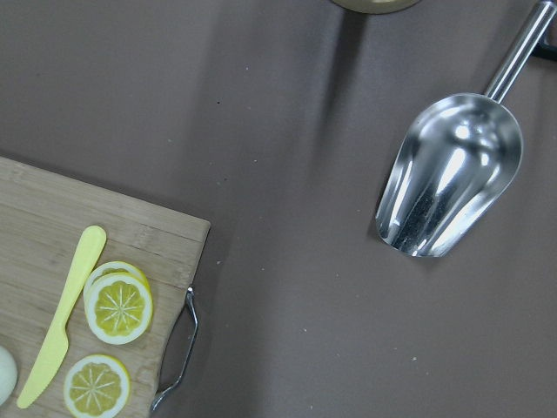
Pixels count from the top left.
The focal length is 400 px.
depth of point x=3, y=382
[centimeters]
34.3 centimeters from the camera.

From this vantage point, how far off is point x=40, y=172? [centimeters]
The camera is 37.6 centimeters from point x=40, y=172.

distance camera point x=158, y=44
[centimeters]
Point x=158, y=44 sits about 39.9 centimeters away.

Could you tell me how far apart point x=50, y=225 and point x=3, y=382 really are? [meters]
Estimated: 0.139 meters.

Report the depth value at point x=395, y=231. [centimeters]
Approximately 36.5 centimeters.

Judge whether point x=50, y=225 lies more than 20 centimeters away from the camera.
yes

